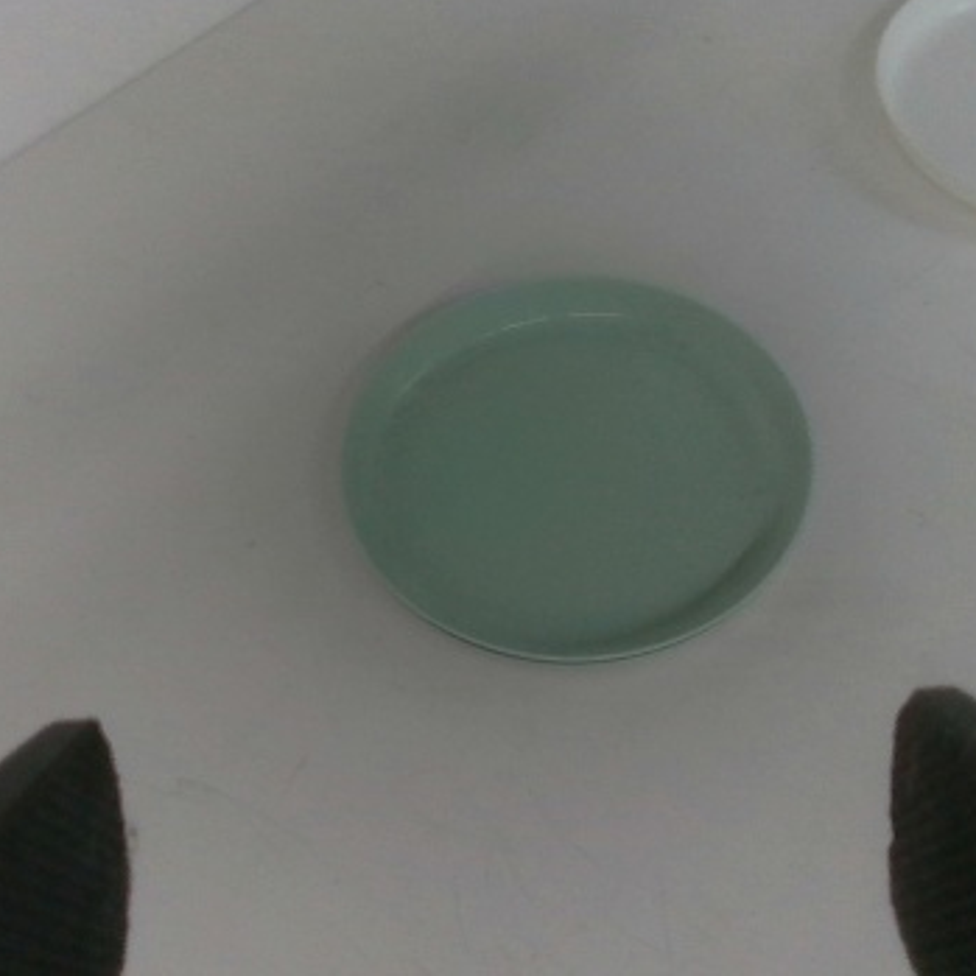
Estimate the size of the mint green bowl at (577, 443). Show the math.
Real size ~ 18.9 cm
Opposite edges: (345, 471), (809, 471)
Size in pixels = 809 - 345 = 464 px
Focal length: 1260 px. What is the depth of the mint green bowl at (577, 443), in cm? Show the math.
Distance from the camera = focal length * real size / size in pixels = 1260 * 18.9 / 464 = 51.3 cm
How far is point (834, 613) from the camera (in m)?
0.48
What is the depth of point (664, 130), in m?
0.66
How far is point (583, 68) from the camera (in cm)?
69.8
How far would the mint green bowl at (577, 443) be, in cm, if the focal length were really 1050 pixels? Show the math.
Distance from the camera = focal length * real size / size in pixels = 1050 * 18.9 / 464 = 42.8 cm
